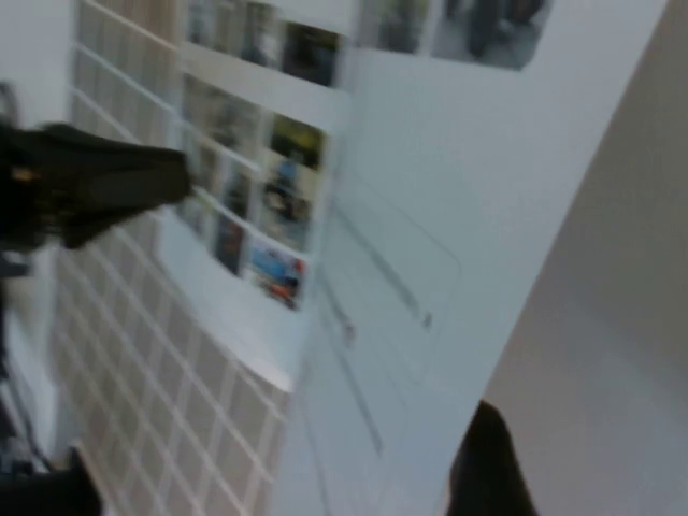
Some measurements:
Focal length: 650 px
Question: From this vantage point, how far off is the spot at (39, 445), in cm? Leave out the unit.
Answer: 67.1

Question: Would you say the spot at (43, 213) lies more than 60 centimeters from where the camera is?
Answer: No

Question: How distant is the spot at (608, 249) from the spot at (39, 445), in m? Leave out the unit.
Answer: 0.633

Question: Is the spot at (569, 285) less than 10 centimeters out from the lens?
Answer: No

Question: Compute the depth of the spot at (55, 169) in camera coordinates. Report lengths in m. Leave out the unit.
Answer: 0.347

